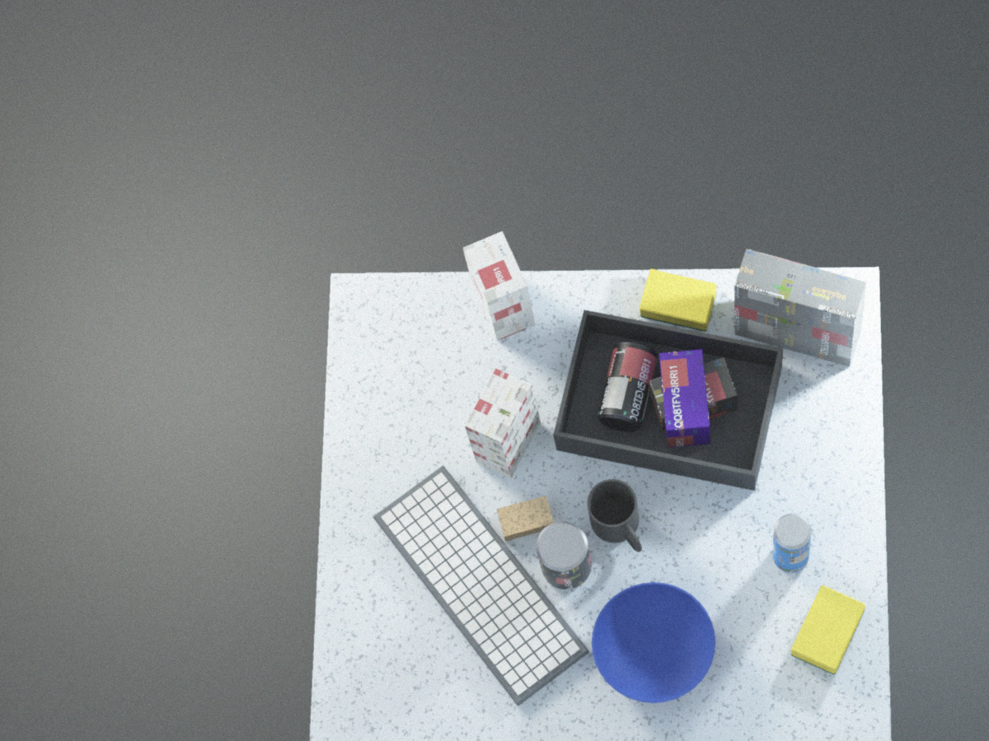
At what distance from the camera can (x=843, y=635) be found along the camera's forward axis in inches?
151.69

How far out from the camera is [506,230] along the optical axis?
16.540 ft

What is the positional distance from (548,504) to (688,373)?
281 mm

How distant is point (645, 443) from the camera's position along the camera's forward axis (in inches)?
157.65

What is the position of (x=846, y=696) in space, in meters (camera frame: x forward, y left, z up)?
(3.855, -0.501, -0.466)

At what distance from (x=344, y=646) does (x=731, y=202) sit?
1450mm

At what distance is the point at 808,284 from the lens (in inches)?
151.68

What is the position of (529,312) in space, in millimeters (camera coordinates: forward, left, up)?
(4028, -52, 87)

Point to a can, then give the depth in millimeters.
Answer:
[627,386], 3967 millimeters

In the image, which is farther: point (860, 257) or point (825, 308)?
point (860, 257)

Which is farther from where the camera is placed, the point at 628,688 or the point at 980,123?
the point at 980,123

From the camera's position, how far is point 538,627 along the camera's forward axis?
391.1 centimetres

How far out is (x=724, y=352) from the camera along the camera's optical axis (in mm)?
4019

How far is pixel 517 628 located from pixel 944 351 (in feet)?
4.31

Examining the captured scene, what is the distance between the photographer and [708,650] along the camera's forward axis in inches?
151.96

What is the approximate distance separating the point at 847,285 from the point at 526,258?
1256mm

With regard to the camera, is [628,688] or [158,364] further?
[158,364]

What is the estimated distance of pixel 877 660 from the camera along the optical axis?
386.8 cm
